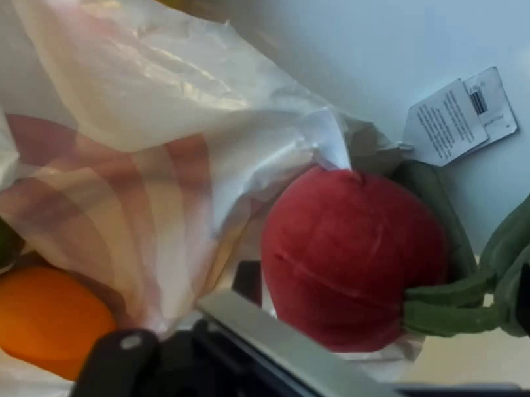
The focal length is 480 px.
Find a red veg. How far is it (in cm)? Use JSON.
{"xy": [351, 248], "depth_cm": 18.0}
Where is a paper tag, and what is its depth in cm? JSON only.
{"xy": [449, 123], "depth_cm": 22.5}
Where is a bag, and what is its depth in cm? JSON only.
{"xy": [109, 170], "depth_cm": 24.3}
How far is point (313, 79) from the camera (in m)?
0.224
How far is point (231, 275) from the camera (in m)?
0.256
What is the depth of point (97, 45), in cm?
17.8
